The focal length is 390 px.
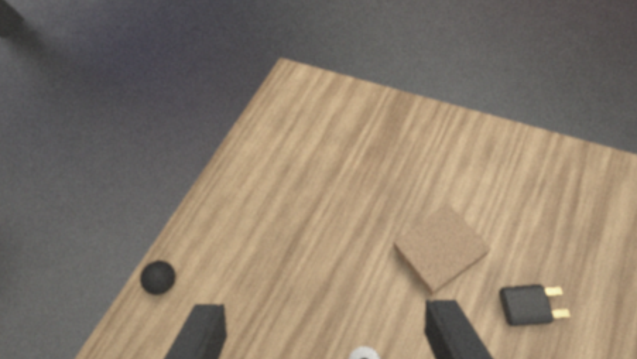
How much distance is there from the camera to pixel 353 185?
1.704 ft

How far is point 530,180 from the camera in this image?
478mm

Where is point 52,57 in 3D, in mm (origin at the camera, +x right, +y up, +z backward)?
(-1286, 592, -1872)

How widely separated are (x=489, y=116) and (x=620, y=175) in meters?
0.162

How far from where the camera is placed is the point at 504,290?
41.1 centimetres

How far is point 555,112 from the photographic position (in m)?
1.241

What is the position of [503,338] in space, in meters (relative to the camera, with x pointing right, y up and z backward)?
(0.192, -0.165, -0.408)

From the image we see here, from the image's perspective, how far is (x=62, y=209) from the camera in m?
1.436

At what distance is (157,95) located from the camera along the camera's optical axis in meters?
1.615

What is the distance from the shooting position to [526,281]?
42.8 centimetres

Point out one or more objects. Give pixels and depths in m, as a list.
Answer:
- box (441,249): 0.431 m
- ball (157,277): 0.469 m
- charger (528,304): 0.400 m

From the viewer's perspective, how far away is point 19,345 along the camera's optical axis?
4.014 ft

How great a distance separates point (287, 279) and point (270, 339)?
0.071 metres
